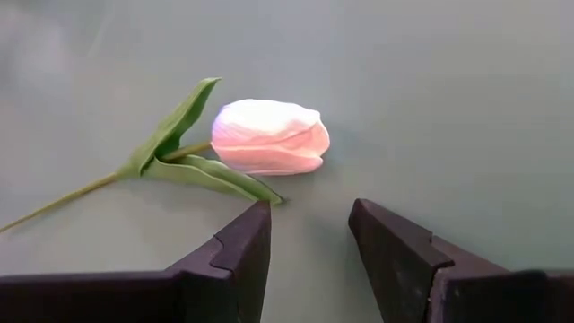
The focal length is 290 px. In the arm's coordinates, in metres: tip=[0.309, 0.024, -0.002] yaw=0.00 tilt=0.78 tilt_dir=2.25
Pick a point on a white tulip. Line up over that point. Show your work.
White tulip: pixel (270, 137)
Spot straight below the gripper: (330, 211)
Error right in the image ≈ -0.005 m
Error up in the image ≈ 0.023 m
Image right, in the arm's axes = (cos(yaw), sin(yaw)) = (cos(0.00), sin(0.00)) = (1.000, 0.000)
Image up, in the arm's axes = (-sin(yaw), cos(yaw)) = (0.000, 1.000)
Move = error right × image right + error up × image up = -0.005 × (1.000, 0.000) + 0.023 × (0.000, 1.000) = (-0.005, 0.023) m
Goal = tip + move = (0.309, 0.024) + (-0.005, 0.023) = (0.304, 0.047) m
Length of the move = √((-0.005)² + 0.023²) = 0.024 m
Lined up already (within 0.02 m)? 0.024 ≥ 0.02, so no
